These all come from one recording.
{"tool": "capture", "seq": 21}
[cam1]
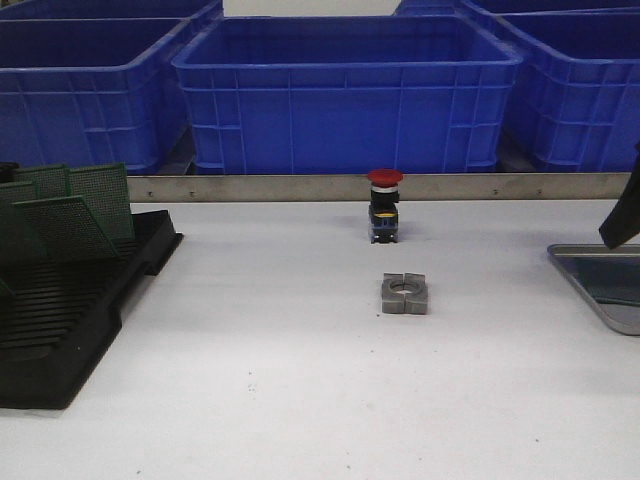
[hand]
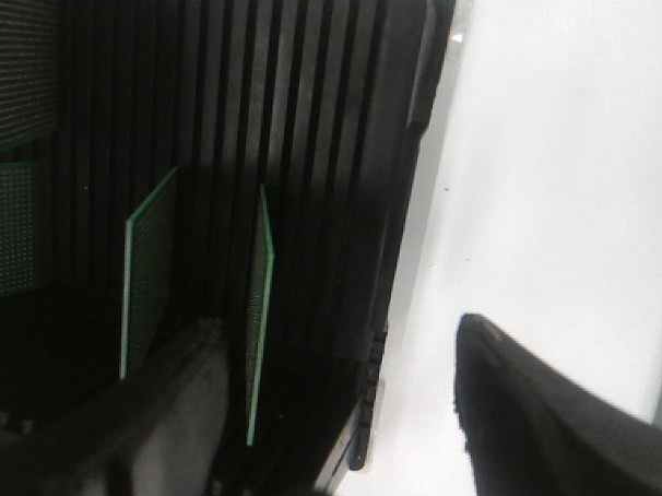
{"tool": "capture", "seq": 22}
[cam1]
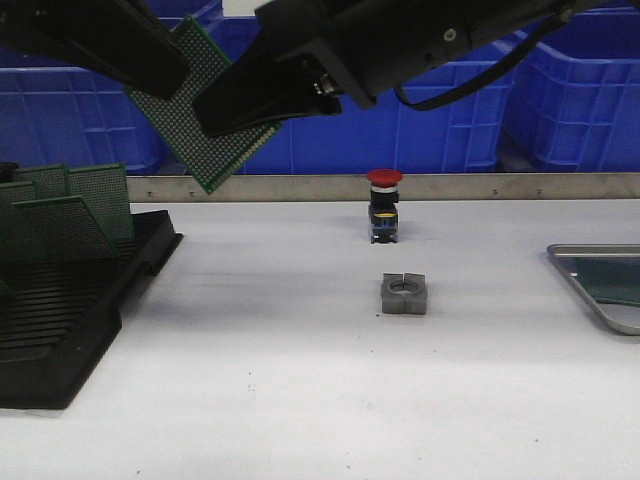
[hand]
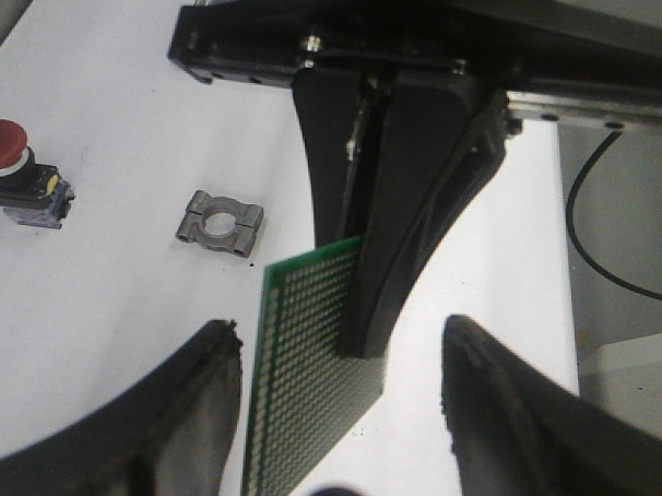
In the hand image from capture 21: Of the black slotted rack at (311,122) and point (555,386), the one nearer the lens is point (555,386).
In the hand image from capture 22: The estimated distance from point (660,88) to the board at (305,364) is 102 mm.
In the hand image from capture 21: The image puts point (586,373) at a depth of 225 mm.
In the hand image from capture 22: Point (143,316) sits 351 mm from the camera.
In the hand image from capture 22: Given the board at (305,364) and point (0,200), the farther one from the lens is point (0,200).
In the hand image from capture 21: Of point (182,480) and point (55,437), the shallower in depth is point (55,437).
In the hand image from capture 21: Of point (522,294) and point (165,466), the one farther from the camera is point (522,294).
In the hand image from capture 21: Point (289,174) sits 209 mm from the camera.
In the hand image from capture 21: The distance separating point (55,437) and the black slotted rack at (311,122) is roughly 152 mm.
